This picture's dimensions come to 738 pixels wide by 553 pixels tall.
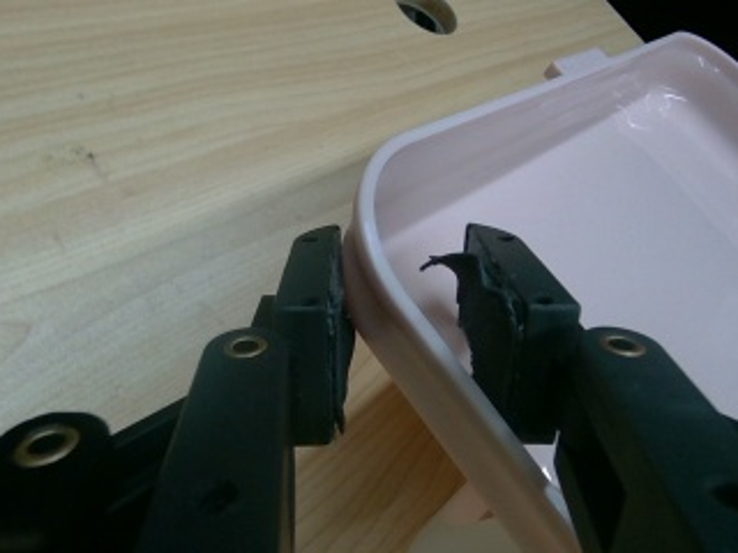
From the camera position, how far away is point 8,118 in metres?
0.190

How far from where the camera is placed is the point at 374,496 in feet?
0.606

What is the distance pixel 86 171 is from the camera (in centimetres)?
19.3

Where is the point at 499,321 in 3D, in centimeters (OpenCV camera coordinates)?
(2.3, 0.8, 8.9)

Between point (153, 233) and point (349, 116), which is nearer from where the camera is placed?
point (153, 233)

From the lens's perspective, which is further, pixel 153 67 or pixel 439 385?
pixel 153 67

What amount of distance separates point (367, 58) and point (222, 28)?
0.271 ft

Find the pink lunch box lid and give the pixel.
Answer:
(614, 217)

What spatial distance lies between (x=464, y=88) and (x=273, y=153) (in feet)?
0.486

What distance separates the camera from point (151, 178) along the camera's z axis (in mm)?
203

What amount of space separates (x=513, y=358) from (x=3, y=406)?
0.153 meters

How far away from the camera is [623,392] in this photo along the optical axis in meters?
0.065

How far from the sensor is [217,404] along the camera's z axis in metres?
0.063

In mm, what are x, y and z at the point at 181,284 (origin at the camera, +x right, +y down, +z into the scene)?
(-71, 3, 189)

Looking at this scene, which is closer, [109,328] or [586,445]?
[586,445]

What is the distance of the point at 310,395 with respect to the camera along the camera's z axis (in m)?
0.084

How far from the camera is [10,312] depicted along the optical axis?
0.531 ft
